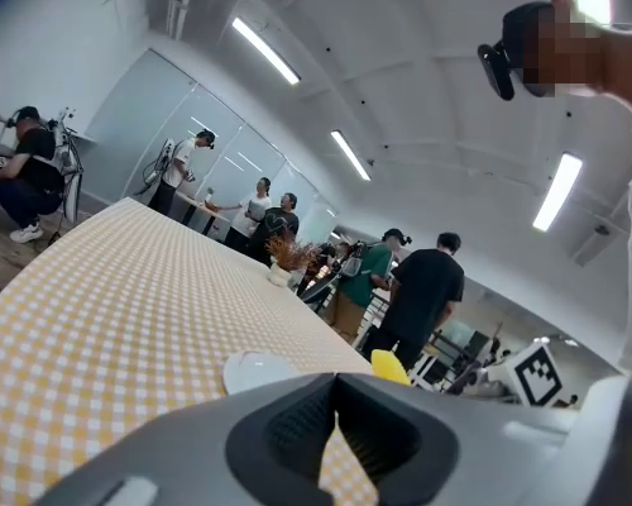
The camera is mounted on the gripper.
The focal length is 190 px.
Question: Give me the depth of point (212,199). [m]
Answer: roughly 3.1 m

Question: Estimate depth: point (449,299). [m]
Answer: roughly 1.4 m

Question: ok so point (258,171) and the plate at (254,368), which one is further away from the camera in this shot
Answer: point (258,171)

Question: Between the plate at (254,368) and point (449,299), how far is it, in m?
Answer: roughly 1.7 m

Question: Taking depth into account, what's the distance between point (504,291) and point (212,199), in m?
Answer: roughly 5.3 m

